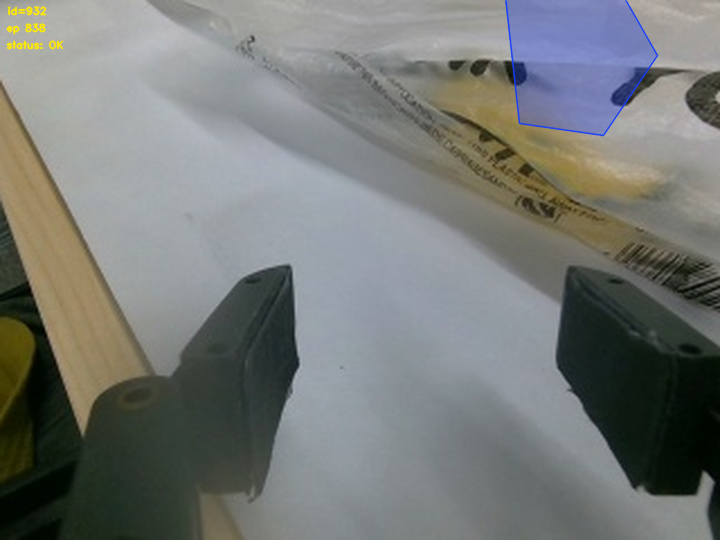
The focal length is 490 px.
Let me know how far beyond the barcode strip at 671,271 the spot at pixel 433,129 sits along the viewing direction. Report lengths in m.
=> 0.034 metres
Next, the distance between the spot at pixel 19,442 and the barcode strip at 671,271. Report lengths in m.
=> 0.310 metres
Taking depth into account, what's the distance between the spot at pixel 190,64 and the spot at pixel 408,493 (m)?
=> 0.256 metres
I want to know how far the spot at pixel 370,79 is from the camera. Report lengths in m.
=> 0.182 metres
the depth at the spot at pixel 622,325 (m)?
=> 0.077 metres
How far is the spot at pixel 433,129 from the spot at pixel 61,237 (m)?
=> 0.157 metres
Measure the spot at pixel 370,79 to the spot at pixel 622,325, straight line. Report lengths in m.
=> 0.137 metres
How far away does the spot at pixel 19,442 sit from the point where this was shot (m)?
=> 0.263 metres
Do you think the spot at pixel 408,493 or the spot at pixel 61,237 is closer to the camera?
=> the spot at pixel 408,493
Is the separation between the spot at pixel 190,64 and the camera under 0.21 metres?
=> no
